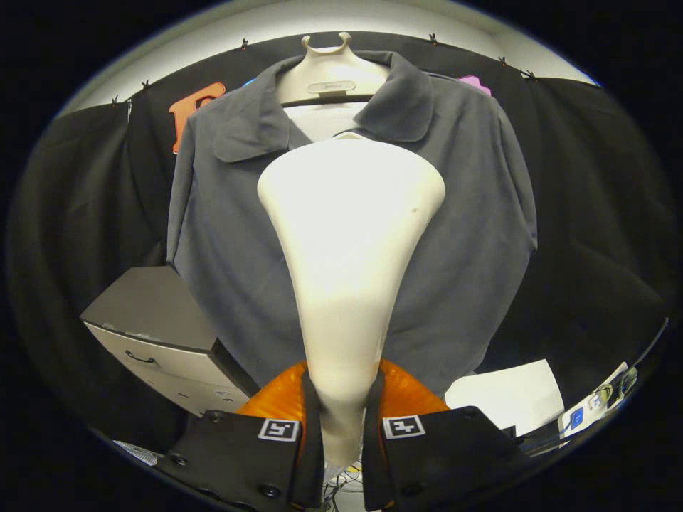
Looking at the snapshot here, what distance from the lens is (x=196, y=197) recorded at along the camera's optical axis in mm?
239

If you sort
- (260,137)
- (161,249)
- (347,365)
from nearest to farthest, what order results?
(347,365) < (260,137) < (161,249)

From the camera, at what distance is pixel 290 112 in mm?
199

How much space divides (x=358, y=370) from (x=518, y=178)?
28.8 centimetres

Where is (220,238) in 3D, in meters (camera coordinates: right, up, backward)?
(-0.148, 0.025, -0.252)

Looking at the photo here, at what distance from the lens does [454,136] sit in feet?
0.664

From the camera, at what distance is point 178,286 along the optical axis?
482 mm

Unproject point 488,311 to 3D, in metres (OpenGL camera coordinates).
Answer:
(0.212, -0.092, -0.271)

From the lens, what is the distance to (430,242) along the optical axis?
24.6 centimetres

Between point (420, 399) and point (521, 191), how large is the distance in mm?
279

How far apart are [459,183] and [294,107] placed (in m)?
0.210

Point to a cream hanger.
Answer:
(326, 75)

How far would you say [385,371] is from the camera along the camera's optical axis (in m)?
0.108

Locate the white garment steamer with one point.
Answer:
(347,235)

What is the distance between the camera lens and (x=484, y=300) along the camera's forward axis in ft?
0.875

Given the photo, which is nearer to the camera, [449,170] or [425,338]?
[449,170]

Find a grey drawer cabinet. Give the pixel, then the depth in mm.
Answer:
(162, 334), 316 mm

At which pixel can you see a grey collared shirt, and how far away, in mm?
[479,235], 239 mm

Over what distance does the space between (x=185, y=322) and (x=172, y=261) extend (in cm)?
20.9

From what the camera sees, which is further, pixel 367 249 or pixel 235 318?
pixel 235 318

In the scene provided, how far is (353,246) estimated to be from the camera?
9.7 centimetres
